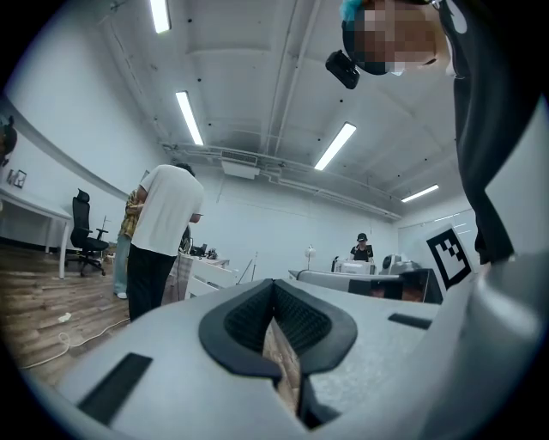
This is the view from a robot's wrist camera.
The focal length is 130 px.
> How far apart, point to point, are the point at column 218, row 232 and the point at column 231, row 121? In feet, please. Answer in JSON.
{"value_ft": 9}
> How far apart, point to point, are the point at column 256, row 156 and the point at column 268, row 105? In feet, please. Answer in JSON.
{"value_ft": 4}
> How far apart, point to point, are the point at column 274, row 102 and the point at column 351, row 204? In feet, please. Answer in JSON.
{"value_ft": 11}
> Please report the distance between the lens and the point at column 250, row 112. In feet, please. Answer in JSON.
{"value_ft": 7}
